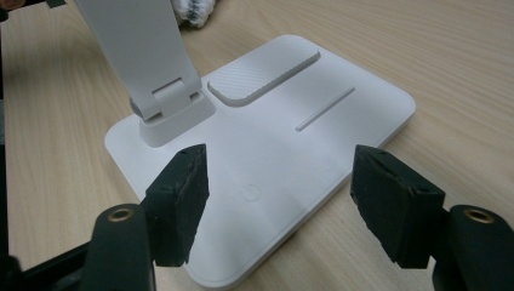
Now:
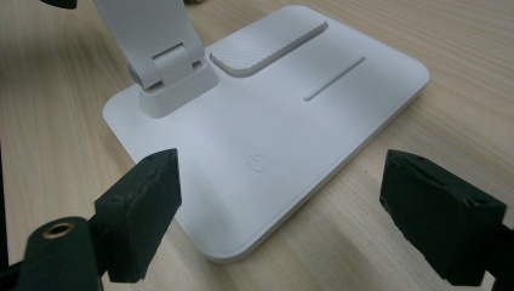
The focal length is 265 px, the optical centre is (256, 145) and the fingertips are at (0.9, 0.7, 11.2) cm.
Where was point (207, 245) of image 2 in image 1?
[203, 275]
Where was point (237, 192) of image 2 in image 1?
[231, 221]
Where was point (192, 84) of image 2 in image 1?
[189, 114]
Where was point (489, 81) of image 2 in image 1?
[473, 111]
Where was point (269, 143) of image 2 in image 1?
[262, 173]
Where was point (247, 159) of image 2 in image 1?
[241, 189]
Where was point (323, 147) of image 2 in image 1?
[313, 177]
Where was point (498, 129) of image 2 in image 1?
[481, 158]
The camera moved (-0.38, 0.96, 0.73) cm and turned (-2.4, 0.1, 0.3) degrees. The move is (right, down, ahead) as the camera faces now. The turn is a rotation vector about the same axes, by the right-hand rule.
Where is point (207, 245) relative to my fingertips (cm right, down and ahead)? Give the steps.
Same point in image 1: (203, 275)
Lens distortion: small
Corrected for the turn = (203, 275) rotated by (2.4, -0.1, -0.3) degrees = (204, 262)
Parallax in y = 262 - 245 = 17 px
Pixels from centre = 262 - 145 = 117 px
Depth = (focal length * move down - pixels from centre * move ahead) / parallax = (265 * 0.96 - 117 * 0.73) / 17 = (254.4 - 85.41) / 17 = 168.99 / 17 = 9.9 cm
Right of the camera = (x - centre x) * depth / focal length = (207 - 256) * 9.9 / 265 = -1.8 cm
Down from the camera = (y - centre y) * depth / focal length = (245 - 145) * 9.9 / 265 = 3.7 cm
From the fingertips = (right, down, depth) - fingertips = (-1.8, 3.7, 9.9) - (0.9, 0.7, 11.2) = (-2.7, 3.0, -1.3) cm
Between the fingers? no
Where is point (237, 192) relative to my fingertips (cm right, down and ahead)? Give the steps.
Same point in image 1: (231, 221)
Lens distortion: small
Corrected for the turn = (231, 221) rotated by (2.4, -0.1, -0.3) degrees = (231, 209)
Parallax in y = 209 - 192 = 17 px
Pixels from centre = 209 - 145 = 64 px
Depth = (focal length * move down - pixels from centre * move ahead) / parallax = (265 * 0.96 - 64 * 0.73) / 17 = (254.4 - 46.72) / 17 = 207.68 / 17 = 12.2 cm
Right of the camera = (x - centre x) * depth / focal length = (237 - 256) * 12.2 / 265 = -0.9 cm
Down from the camera = (y - centre y) * depth / focal length = (192 - 145) * 12.2 / 265 = 2.2 cm
From the fingertips = (right, down, depth) - fingertips = (-0.9, 2.2, 12.2) - (0.9, 0.7, 11.2) = (-1.8, 1.5, 1.0) cm
Between the fingers? maybe
